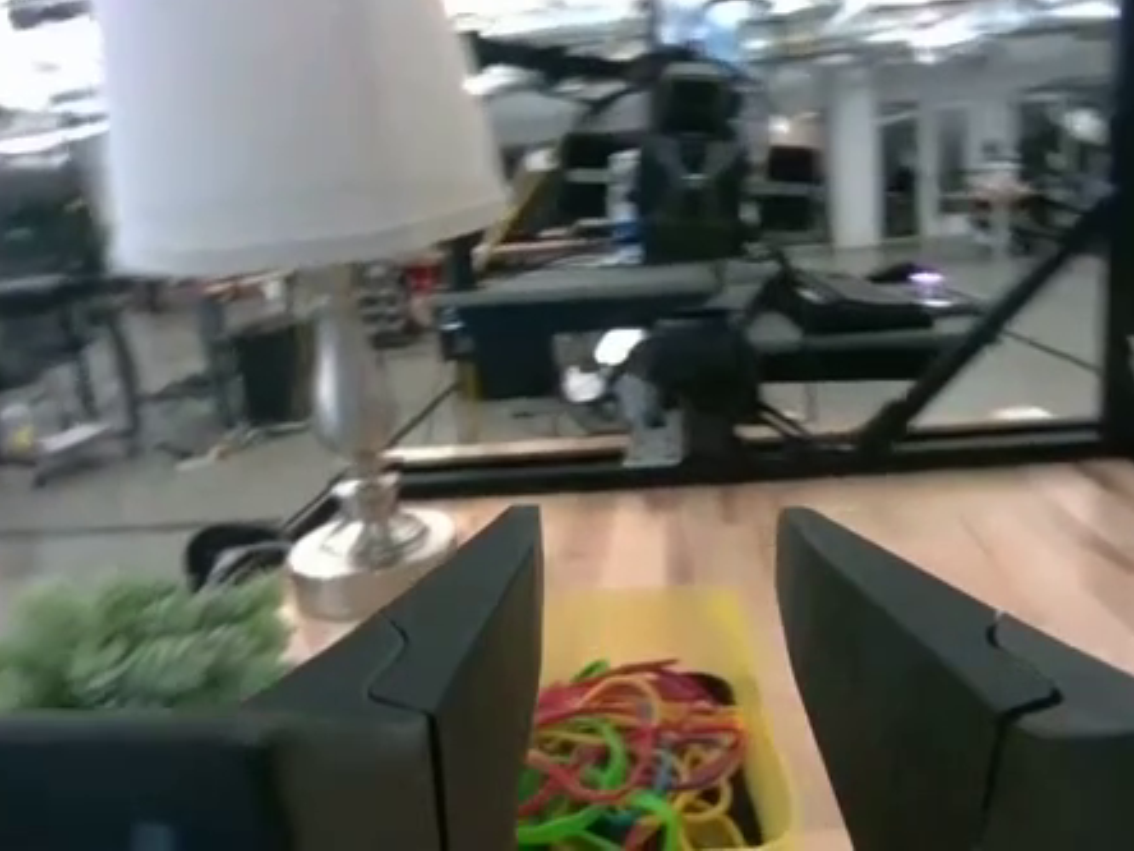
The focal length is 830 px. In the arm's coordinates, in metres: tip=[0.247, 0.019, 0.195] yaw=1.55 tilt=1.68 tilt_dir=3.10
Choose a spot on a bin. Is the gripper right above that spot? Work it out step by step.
Bin: at (759, 750)
Going straight down, the gripper lands: below the picture
Offset right in the picture ≈ 0.039 m
Offset up in the picture ≈ 0.182 m
Picture right, in the arm's axes = (cos(yaw), sin(yaw)) = (cos(1.55), sin(1.55)) = (0.021, 1.000)
Picture up, in the arm's axes = (-sin(yaw), cos(yaw)) = (-1.000, 0.021)
Move = offset right * picture right + offset up * picture up = 0.039 * (0.021, 1.000) + 0.182 * (-1.000, 0.021) = (-0.181, 0.043) m
New position = tip + move = (0.247, 0.019) + (-0.181, 0.043) = (0.066, 0.062) m
Distance to move = sqrt((-0.181)^2 + 0.043^2) = 0.186 m
Lined up (within 0.02 m)? 0.186 >= 0.02, so no
